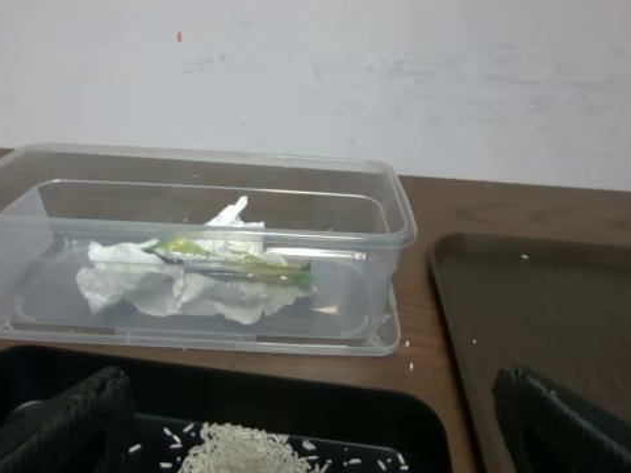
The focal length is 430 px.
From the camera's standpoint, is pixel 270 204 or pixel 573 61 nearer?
pixel 270 204

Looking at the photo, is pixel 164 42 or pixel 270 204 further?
pixel 164 42

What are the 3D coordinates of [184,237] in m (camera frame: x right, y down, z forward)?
(-0.083, 0.000, 0.269)

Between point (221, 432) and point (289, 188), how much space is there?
214 millimetres

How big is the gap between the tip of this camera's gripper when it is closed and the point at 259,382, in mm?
164

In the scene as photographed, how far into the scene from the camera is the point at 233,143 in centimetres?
60.4

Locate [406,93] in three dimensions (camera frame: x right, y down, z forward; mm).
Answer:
(119, -187, 559)

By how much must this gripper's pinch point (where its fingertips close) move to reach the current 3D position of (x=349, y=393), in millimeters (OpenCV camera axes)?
(21, 56, 148)

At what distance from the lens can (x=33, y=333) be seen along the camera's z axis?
0.315 meters

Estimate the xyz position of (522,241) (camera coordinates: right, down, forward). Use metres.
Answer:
(0.224, 0.005, 0.461)

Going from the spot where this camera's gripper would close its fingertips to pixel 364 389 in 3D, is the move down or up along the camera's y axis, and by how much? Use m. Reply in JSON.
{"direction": "down", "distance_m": 0.053}

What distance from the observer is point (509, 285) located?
40.3 centimetres

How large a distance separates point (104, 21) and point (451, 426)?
23.04 inches

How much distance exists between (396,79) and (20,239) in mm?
455

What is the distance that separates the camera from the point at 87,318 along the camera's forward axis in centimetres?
31.7

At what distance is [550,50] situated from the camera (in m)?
0.527

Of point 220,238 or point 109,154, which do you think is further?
point 109,154

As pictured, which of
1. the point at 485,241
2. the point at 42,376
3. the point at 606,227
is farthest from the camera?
the point at 606,227

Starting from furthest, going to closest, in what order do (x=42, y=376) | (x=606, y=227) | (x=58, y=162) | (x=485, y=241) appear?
(x=606, y=227) > (x=485, y=241) > (x=58, y=162) > (x=42, y=376)

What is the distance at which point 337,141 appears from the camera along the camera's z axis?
597 mm

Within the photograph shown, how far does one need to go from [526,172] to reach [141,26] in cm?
55.3

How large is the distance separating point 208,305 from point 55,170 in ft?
0.671

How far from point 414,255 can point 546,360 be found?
156 millimetres

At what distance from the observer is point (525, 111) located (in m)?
0.565

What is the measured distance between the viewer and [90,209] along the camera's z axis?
402mm

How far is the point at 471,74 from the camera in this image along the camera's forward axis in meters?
0.544

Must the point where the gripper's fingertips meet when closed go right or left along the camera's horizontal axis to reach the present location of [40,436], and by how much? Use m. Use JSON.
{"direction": "left", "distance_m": 0.041}
